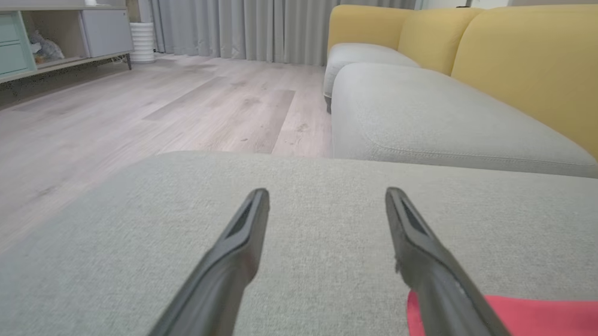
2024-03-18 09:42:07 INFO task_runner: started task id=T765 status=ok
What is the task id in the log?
T765
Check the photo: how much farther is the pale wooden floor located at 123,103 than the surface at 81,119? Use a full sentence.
From the viewpoint, the pale wooden floor located at 123,103 is farther than the surface at 81,119 by approximately 0.25 m.
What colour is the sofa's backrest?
Yellow
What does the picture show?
A gripper's two dark fingers reach over a grey sofa cushion with a red cloth at the lower right, in a room with a wooden floor and curtains.
